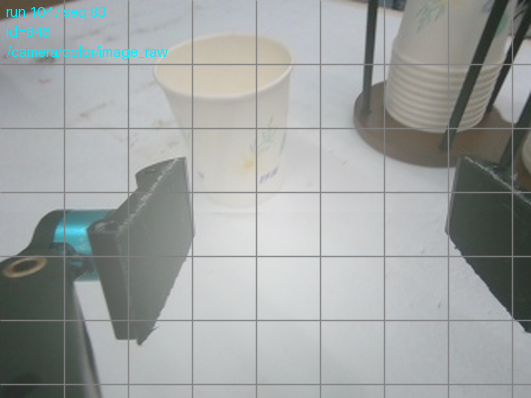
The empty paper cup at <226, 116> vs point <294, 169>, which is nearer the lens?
empty paper cup at <226, 116>
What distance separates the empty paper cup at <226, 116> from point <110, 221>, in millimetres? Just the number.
105
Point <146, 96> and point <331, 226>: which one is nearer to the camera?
point <331, 226>
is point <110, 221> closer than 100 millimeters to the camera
yes
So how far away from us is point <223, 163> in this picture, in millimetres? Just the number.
196
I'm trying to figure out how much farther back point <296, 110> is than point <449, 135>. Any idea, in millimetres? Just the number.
73
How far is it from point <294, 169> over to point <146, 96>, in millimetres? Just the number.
168
